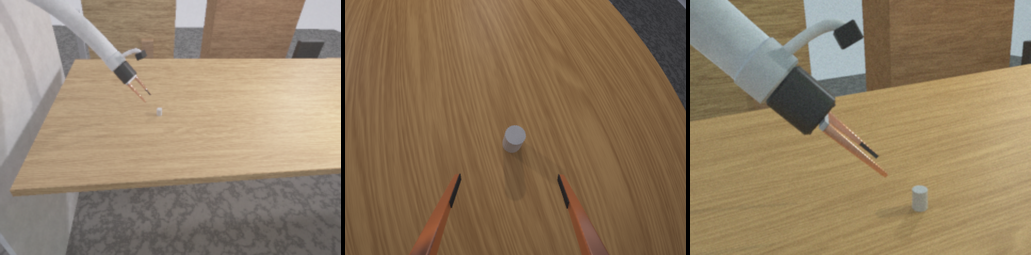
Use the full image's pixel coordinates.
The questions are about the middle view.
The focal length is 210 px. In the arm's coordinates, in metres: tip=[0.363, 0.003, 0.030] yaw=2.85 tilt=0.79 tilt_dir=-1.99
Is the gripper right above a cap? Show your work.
Cap: at (514, 139)
Going straight down, the gripper lands at: (501, 187)
Error right in the image ≈ 0.008 m
Error up in the image ≈ 0.042 m
Image right, in the arm's axes = (cos(yaw), sin(yaw)) = (cos(2.85), sin(2.85)) = (-0.958, 0.287)
Image up, in the arm's axes = (-sin(yaw), cos(yaw)) = (-0.287, -0.958)
Move = error right × image right + error up × image up = 0.008 × (-0.958, 0.287) + 0.042 × (-0.287, -0.958) = (-0.020, -0.038) m
Target = tip + move = (0.363, 0.003) + (-0.020, -0.038) = (0.343, -0.035) m
Length of the move = √((-0.020)² + (-0.038)²) = 0.043 m
Lined up (within 0.02 m)? 0.043 ≥ 0.02, so no
